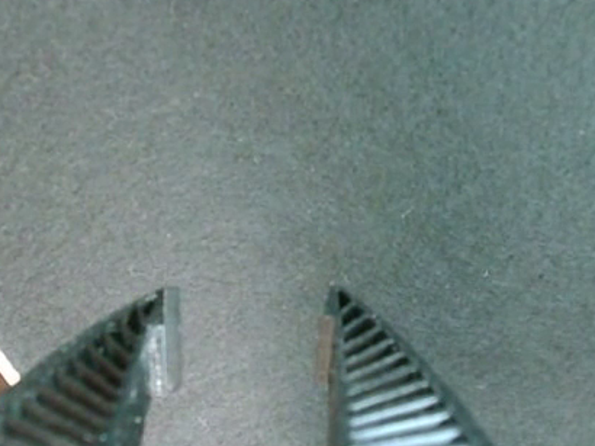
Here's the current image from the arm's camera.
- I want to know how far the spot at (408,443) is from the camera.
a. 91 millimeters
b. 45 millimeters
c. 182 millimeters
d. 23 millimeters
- a
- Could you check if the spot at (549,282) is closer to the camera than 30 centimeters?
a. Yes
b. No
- a
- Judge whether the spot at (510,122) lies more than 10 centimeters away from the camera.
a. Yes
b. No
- a
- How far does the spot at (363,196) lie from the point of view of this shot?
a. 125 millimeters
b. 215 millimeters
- b
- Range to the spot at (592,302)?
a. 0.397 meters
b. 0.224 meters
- b
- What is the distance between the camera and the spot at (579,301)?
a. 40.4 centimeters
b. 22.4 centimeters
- b
